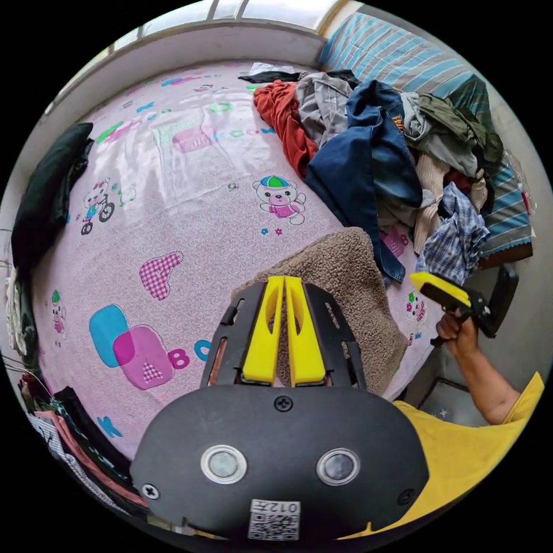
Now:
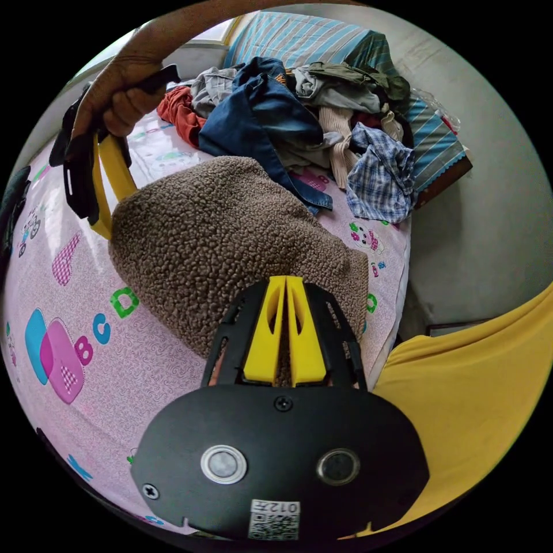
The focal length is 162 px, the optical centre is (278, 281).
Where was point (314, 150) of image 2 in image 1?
[407, 209]
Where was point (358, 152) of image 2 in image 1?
[442, 216]
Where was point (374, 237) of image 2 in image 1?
[423, 308]
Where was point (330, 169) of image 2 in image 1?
[413, 228]
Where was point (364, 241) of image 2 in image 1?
[414, 312]
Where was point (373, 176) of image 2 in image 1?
[446, 246]
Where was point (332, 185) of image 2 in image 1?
[409, 248]
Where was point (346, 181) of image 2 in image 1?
[422, 247]
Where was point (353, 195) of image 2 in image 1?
[423, 263]
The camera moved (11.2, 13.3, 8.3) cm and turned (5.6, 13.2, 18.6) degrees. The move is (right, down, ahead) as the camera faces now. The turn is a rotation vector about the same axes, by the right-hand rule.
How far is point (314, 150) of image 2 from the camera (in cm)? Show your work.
Same point in image 1: (407, 209)
Lens distortion: too large to triangulate
Estimated depth ≈ 42.5 cm
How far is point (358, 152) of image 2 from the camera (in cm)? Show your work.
Same point in image 1: (442, 216)
Lens distortion: too large to triangulate
Estimated depth ≈ 50.2 cm
